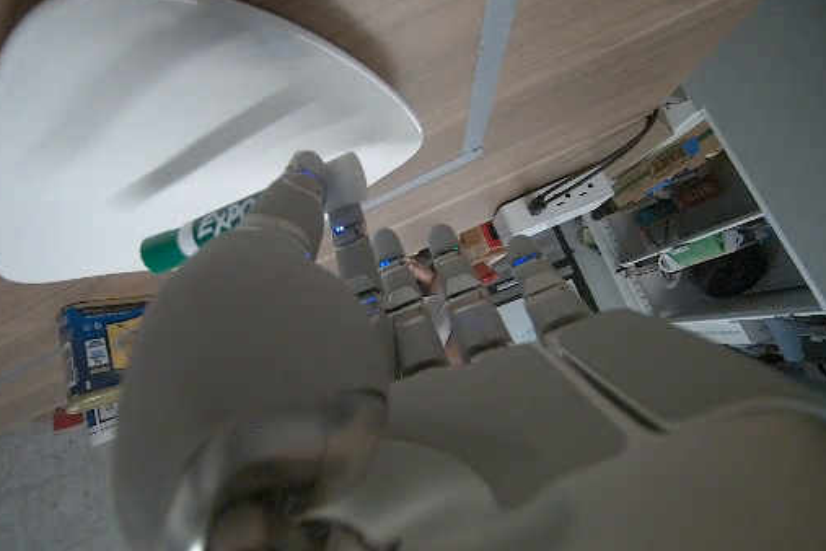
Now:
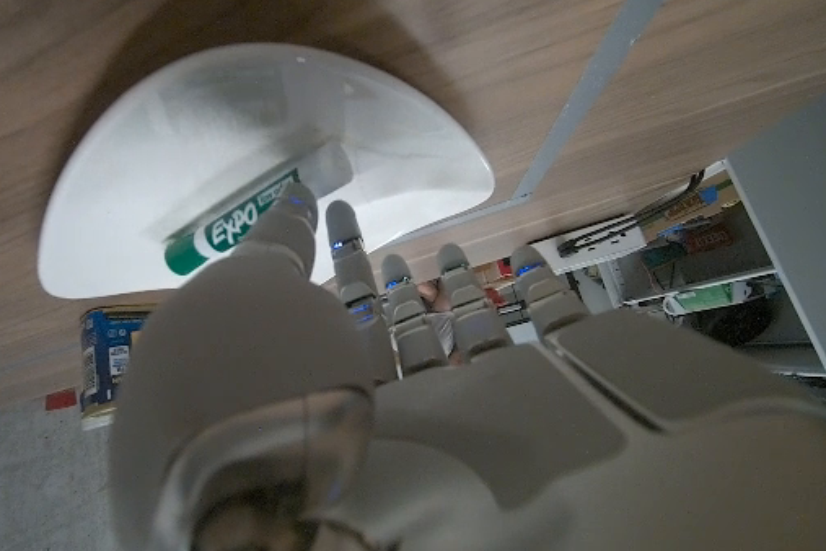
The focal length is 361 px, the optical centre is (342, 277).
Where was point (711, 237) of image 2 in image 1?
[700, 190]
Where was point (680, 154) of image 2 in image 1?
[624, 92]
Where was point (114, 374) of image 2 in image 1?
[92, 365]
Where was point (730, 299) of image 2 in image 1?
[723, 248]
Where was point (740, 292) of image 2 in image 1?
[732, 241]
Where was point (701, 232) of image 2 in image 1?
[690, 186]
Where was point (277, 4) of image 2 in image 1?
out of view
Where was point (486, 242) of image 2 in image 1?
[459, 204]
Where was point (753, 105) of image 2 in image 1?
[681, 31]
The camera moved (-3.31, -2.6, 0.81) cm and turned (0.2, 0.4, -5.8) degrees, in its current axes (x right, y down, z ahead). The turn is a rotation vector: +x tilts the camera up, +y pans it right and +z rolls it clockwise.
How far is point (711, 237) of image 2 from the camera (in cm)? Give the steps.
In image 1: (700, 190)
Lens distortion: small
Corrected for the turn = (700, 190) rotated by (-0.2, -0.4, 5.8) degrees = (702, 228)
Disparity in x = 702 - 711 = -9 px, too small to triangulate
Depth ≈ 161.1 cm
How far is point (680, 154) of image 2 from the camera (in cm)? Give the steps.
In image 1: (624, 92)
Lens distortion: small, but non-square pixels can throw off triangulation
Depth ≈ 32.3 cm
